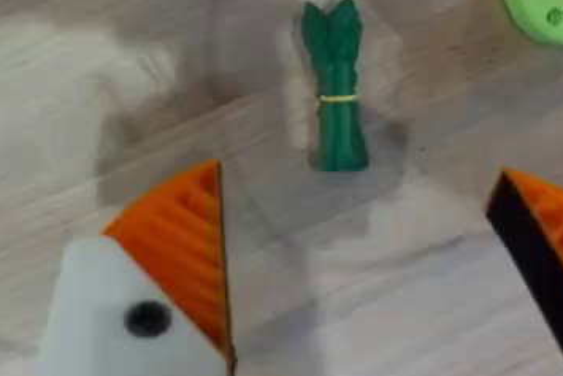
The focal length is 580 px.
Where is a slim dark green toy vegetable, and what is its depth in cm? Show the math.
Position in the image: (332, 30)
Opposite edges: (331, 12), (337, 171)
Apparent span = √((337 - 331)² + (171 - 12)²) = 159 px
Real span ≈ 9.3 cm
Depth = focal length · real span / apparent span = 580 · 9.3 / 159 = 33.9 cm
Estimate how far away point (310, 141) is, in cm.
35.5
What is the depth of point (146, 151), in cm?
34.3
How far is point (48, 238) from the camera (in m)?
0.341
